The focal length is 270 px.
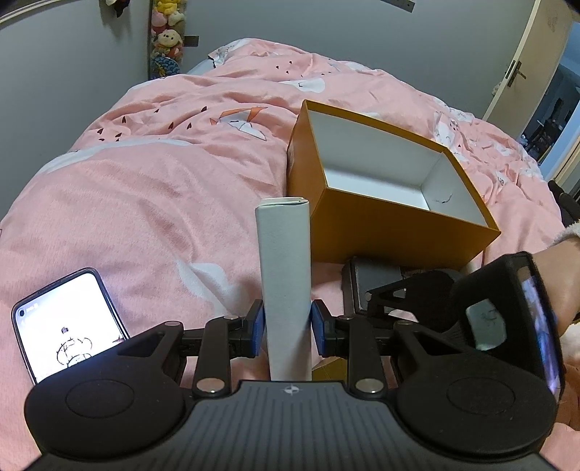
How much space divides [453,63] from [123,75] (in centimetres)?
247.3

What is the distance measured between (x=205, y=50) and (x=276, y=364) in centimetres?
228.5

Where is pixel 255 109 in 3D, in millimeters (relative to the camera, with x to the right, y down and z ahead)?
(-66, -246, 456)

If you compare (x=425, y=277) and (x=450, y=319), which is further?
(x=425, y=277)

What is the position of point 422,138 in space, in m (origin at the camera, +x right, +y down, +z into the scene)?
(0.244, -0.194, 0.436)

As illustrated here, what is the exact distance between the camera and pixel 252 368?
17.4cm

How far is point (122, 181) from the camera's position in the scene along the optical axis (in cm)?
19.9

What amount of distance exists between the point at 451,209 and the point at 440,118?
0.454m

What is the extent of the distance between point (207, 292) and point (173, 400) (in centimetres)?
14.4

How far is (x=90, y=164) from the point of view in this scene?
0.611ft

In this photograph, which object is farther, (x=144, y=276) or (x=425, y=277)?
(x=425, y=277)

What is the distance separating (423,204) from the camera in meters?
0.500

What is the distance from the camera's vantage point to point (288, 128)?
475 millimetres

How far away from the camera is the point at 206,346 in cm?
8.0

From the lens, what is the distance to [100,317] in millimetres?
125

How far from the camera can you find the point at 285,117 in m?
0.478

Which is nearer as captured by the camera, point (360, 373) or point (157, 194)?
point (360, 373)

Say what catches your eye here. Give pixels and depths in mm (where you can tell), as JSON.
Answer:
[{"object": "open orange box", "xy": [381, 225], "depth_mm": 297}, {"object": "lit phone", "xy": [69, 326], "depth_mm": 111}, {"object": "quilt", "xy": [152, 203], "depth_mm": 201}, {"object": "long grey glasses case", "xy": [285, 272]}, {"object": "door", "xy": [522, 62]}]
